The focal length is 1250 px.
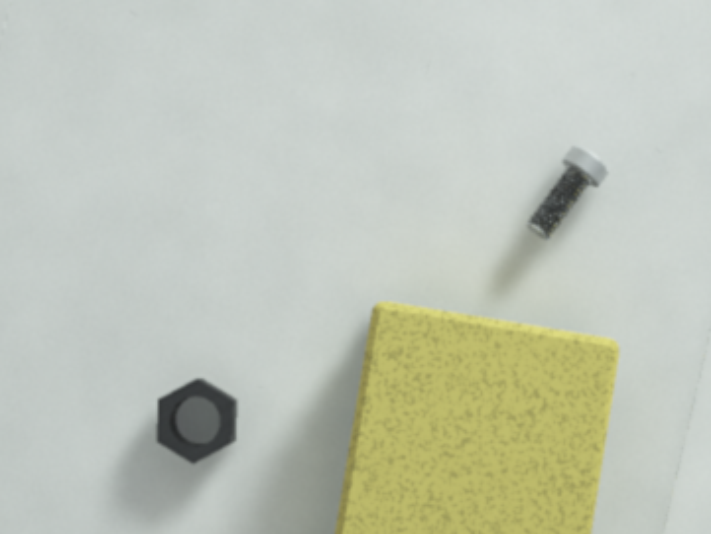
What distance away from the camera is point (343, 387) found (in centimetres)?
34.0

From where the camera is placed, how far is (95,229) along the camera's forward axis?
1.131ft

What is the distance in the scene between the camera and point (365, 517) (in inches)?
12.13

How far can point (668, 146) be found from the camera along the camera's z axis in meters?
0.343

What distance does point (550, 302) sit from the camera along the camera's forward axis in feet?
1.118
